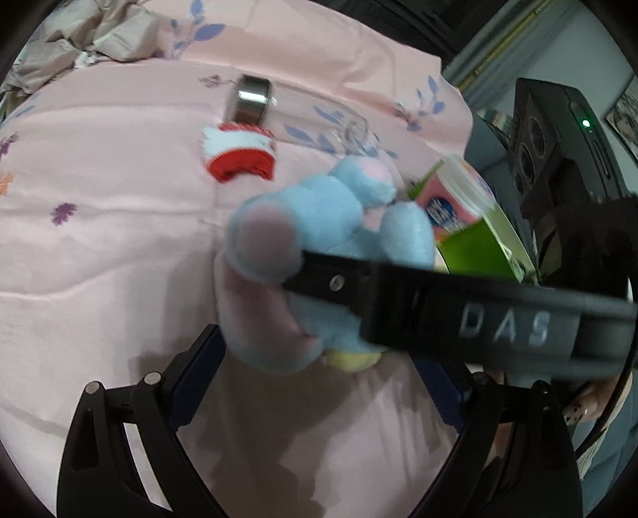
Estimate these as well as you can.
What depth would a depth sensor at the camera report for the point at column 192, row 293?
13 cm
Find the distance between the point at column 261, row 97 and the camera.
19 cm
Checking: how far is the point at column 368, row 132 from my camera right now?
38 cm
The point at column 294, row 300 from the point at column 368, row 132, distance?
38 cm
